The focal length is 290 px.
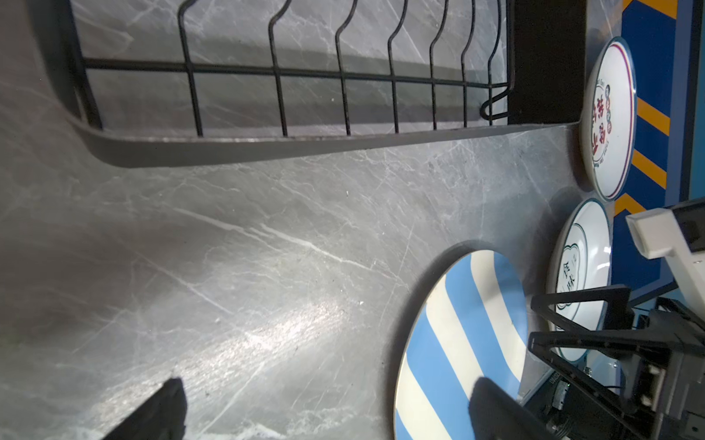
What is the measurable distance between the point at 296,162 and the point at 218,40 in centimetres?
6.3

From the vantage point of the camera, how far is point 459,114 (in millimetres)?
248

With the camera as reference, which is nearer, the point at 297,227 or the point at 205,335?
the point at 205,335

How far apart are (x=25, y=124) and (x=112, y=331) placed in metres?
0.08

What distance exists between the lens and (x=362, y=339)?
201mm

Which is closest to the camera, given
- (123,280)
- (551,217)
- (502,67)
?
(123,280)

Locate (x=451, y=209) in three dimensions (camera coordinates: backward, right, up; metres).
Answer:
(-0.253, 0.082, 0.008)

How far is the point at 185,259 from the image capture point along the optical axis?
13.0cm

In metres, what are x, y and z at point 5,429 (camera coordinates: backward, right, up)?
(-0.095, -0.126, -0.072)

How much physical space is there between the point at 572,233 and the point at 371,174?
0.36 m

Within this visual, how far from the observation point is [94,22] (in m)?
0.11

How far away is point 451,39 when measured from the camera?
23.7 cm

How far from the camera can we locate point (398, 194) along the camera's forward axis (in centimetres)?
21.3

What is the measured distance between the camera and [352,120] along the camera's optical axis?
0.18 meters

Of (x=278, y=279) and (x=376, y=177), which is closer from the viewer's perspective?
(x=278, y=279)

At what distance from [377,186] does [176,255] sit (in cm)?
12.5

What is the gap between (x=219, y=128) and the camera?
13.6 centimetres

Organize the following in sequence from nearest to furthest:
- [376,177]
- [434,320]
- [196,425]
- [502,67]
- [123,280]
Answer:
[123,280], [196,425], [376,177], [434,320], [502,67]

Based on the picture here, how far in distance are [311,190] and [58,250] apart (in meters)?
0.11

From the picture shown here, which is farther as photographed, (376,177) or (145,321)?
(376,177)

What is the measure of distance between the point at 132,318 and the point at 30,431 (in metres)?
0.05

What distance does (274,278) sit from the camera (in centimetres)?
15.8

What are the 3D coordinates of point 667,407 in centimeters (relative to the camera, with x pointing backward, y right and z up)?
(-19.6, 19.7, -11.0)
